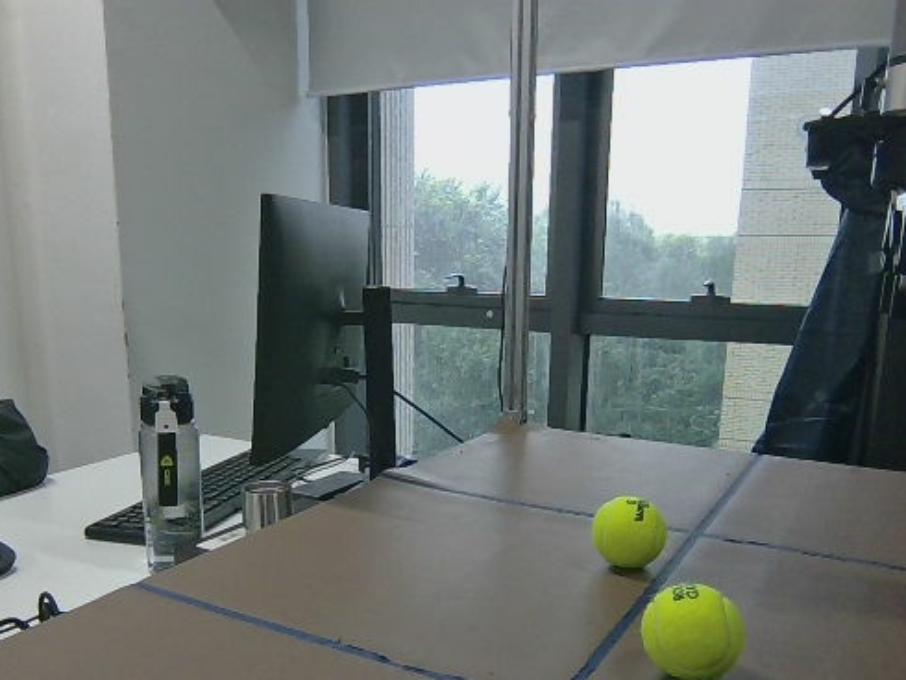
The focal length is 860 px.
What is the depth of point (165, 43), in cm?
231.2
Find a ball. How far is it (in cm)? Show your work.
Position in the image: (690, 627)
Endpoints: (642, 632), (744, 632)
Span in the image = 744 - 642 = 102 px
True span ≈ 6.7 cm
Distance from the camera = focal length × true span / span in the image = 860 × 6.7 / 102 = 56.5 cm
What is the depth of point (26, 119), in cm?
228.3
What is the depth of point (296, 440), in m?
1.125
